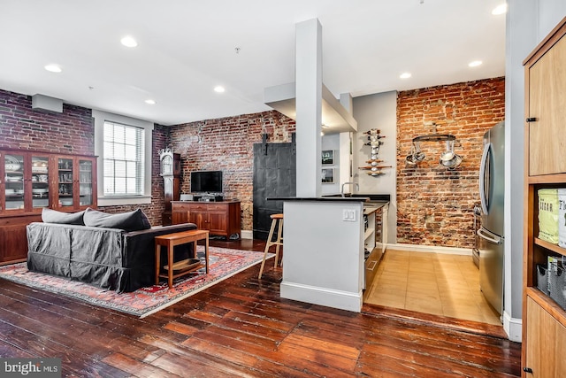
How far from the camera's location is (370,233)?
3379 millimetres

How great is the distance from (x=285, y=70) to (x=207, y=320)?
11.0ft

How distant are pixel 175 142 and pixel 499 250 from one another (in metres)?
7.23

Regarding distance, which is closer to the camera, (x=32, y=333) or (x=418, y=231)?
(x=32, y=333)

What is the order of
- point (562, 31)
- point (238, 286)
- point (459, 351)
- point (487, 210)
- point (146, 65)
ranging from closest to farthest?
point (562, 31) < point (459, 351) < point (487, 210) < point (238, 286) < point (146, 65)

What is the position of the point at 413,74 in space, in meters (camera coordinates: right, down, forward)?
(2.00, -1.75, 4.25)

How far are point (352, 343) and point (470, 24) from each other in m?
3.34

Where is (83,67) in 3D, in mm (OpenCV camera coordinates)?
(-2812, -1708, 3914)

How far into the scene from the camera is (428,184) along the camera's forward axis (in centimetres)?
486

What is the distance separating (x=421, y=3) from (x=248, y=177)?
15.5ft

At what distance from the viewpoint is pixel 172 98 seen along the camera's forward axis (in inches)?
211

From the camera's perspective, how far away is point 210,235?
6.32 m

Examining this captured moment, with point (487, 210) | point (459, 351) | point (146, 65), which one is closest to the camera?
point (459, 351)

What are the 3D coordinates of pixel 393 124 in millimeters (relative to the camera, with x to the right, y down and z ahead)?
(1985, -1164, 5004)

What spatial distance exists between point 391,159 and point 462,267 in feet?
6.79

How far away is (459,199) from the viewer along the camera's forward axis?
4664 millimetres

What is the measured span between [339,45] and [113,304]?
374cm

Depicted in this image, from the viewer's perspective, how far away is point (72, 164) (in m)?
5.21

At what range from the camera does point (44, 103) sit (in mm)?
5012

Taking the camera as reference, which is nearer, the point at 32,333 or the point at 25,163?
the point at 32,333

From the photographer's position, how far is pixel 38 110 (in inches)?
199

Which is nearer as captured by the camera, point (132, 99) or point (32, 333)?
point (32, 333)

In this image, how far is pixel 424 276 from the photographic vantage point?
141 inches
